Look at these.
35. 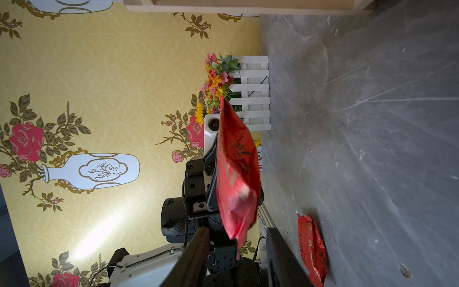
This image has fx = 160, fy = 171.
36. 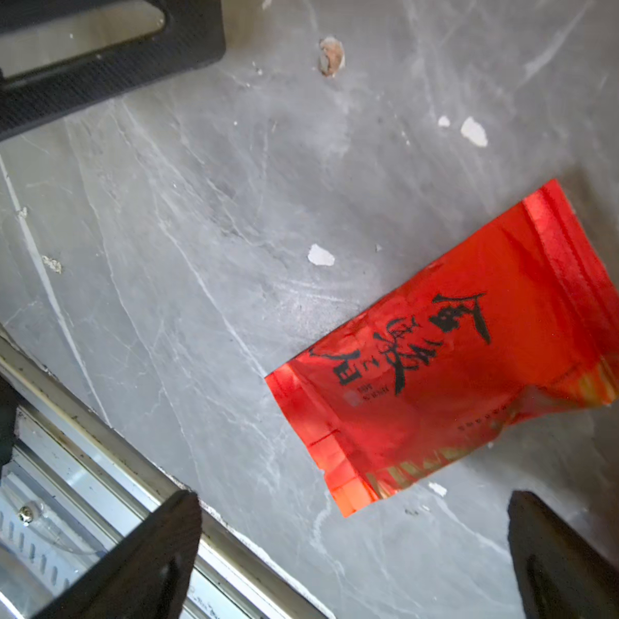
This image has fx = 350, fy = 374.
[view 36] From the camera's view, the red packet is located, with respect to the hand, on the right.
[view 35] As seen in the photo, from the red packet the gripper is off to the left.
